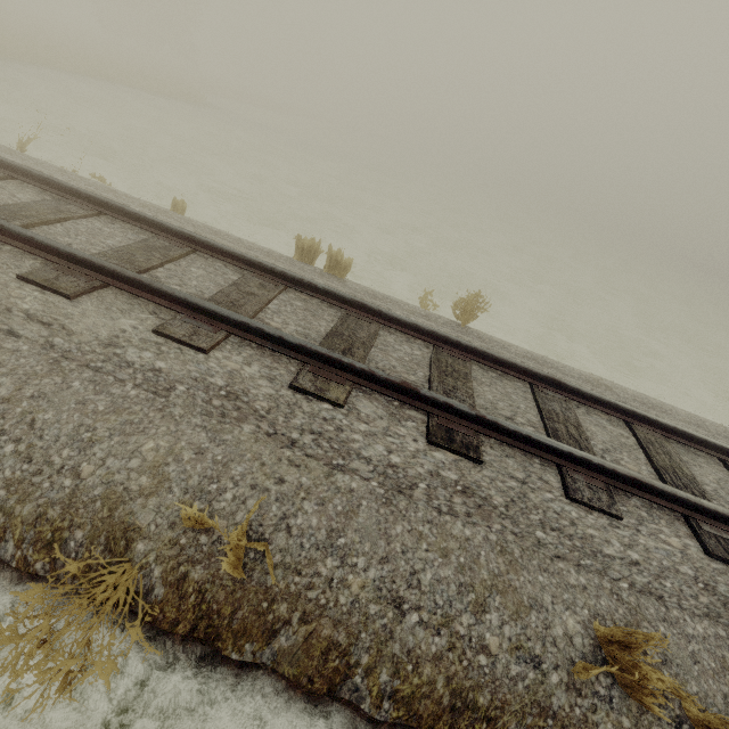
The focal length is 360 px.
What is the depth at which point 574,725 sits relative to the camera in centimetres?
232

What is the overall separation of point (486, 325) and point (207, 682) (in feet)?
31.3

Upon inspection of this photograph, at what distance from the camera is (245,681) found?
2361mm

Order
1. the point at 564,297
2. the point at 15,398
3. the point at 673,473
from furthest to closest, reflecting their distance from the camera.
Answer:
1. the point at 564,297
2. the point at 673,473
3. the point at 15,398

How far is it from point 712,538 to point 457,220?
21529 millimetres

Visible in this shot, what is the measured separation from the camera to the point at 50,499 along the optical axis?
2396 mm

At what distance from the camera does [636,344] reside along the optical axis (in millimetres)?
13391

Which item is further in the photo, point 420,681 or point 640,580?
point 640,580

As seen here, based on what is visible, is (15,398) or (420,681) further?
(15,398)

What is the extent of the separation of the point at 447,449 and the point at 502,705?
177 centimetres

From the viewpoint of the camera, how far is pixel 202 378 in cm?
326

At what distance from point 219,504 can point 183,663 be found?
994mm

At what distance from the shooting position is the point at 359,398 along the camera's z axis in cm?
369

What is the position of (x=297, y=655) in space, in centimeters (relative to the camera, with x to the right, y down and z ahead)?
(-42, 185, 232)

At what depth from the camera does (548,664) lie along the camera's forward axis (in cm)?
244

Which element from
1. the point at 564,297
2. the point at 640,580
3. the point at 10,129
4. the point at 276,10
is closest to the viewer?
the point at 640,580

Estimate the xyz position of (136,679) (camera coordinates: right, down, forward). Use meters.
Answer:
(-1.48, 2.04, 2.36)

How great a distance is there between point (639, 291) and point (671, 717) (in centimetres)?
2654

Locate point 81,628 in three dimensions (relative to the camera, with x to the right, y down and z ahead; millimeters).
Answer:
(-1535, 1430, 1977)

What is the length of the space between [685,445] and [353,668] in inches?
213

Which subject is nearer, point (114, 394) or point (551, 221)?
point (114, 394)

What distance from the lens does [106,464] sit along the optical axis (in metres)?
2.55
